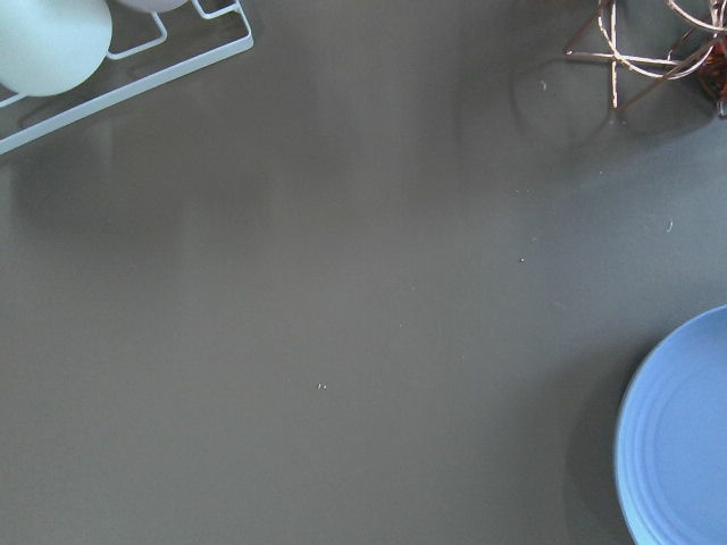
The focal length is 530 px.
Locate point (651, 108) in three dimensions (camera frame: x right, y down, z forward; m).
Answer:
(0.229, -0.134, 0.421)

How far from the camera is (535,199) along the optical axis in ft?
1.327

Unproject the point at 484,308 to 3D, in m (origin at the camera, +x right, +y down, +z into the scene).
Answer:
(0.089, 0.024, 0.392)

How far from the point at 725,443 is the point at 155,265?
44.3cm

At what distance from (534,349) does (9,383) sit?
370 mm

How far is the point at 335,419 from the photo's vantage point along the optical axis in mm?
374

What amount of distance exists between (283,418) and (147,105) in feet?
0.815

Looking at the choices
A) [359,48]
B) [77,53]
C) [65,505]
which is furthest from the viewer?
[359,48]

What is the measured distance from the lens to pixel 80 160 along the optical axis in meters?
0.379

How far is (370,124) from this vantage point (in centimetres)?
40.0

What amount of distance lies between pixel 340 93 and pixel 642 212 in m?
0.251

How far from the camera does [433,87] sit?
0.407 m

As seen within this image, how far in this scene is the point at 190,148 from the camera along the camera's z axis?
386 mm

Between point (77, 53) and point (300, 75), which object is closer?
point (77, 53)

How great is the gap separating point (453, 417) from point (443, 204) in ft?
0.513

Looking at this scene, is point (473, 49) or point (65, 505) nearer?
point (65, 505)

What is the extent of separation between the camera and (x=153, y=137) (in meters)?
0.385

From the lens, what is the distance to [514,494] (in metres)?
0.379

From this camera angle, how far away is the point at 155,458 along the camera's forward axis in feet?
1.186

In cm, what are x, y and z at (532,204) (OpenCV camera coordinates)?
(12.8, -5.4, 40.4)

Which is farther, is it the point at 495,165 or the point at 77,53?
the point at 495,165

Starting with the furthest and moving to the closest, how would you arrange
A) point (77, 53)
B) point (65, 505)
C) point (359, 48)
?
1. point (359, 48)
2. point (65, 505)
3. point (77, 53)

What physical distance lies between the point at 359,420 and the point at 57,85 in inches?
11.00
